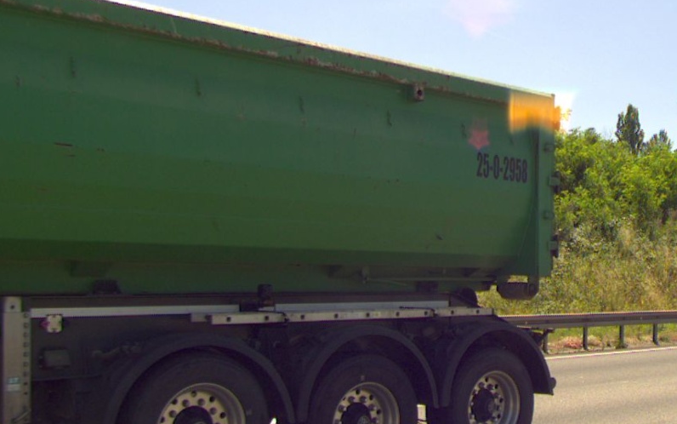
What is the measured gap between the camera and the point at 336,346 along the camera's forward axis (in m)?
6.69

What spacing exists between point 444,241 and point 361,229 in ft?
2.77

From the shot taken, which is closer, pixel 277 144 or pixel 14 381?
pixel 277 144

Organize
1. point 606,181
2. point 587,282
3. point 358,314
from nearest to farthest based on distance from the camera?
point 358,314, point 587,282, point 606,181

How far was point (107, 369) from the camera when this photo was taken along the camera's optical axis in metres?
5.58

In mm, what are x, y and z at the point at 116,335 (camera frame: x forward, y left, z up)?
(5668, 1394, -766)

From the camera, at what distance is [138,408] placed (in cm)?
626

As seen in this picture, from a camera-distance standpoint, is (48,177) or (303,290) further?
(303,290)

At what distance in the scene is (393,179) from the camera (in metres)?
6.45

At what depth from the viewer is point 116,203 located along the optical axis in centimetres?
544

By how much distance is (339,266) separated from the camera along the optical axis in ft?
22.8

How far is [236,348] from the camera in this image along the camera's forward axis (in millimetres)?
5756

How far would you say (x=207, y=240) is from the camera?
587 cm

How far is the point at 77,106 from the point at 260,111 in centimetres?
118

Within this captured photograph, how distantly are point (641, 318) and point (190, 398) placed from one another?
52.9ft

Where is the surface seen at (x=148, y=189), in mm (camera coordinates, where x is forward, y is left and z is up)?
(5518, 1147, 126)

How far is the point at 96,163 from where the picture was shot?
530 centimetres

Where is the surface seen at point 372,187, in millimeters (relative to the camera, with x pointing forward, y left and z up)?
(6387, -269, 173)

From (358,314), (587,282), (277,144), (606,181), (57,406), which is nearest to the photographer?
(57,406)

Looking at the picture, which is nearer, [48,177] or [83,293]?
[48,177]

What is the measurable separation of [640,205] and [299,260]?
24786mm

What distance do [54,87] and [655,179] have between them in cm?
2877

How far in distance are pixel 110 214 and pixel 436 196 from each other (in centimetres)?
251
